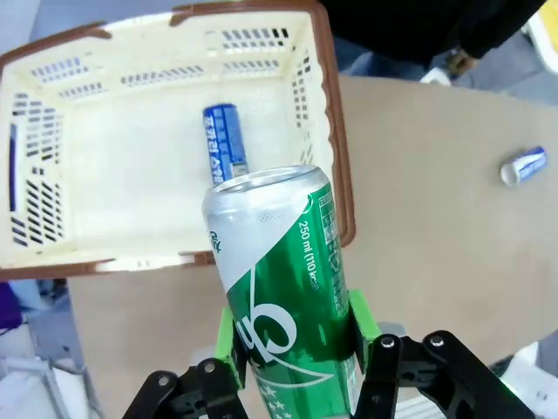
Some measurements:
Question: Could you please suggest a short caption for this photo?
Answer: Gripper holding a can near a basket

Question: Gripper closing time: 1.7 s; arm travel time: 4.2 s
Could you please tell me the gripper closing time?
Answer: It is 1.7 s.

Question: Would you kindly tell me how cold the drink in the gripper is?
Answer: I'm sorry, but its temperature can't be told from a photo.

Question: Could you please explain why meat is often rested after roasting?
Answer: Resting lets the juices settle back through the meat, so less is lost when it is carved.

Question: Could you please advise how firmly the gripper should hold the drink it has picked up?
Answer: Please hold it gently but securely around its sides, as thin metal can dent if squeezed too hard.

Question: Does the green can at column 284, row 279 or the blue can at column 225, row 144 sit farther from the camera?
Answer: blue can

